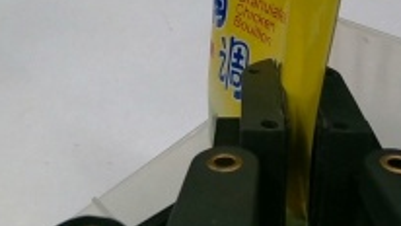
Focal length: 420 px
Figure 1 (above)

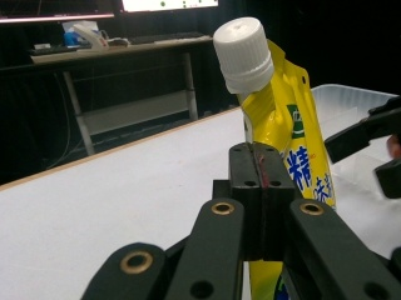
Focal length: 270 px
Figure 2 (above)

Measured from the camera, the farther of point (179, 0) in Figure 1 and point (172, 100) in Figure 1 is point (179, 0) in Figure 1.
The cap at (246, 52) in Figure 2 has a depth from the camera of 10.0 cm.
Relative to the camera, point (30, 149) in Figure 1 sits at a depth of 32.3 cm.
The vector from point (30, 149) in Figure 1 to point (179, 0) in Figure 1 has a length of 22.1 cm.
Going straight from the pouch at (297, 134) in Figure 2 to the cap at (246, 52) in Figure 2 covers 5.5 cm.
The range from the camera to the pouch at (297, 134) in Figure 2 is 13.4 cm.
